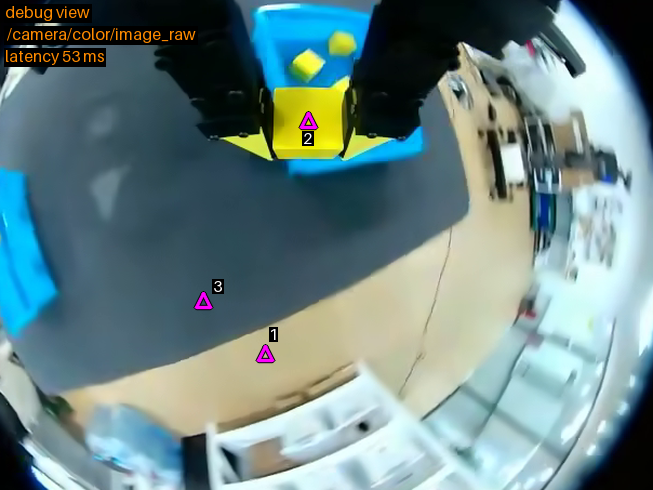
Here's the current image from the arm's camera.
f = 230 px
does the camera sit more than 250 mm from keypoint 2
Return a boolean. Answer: false
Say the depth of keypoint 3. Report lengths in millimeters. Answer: 252
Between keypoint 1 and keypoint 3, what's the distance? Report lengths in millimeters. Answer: 997
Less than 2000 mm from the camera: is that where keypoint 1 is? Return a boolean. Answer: true
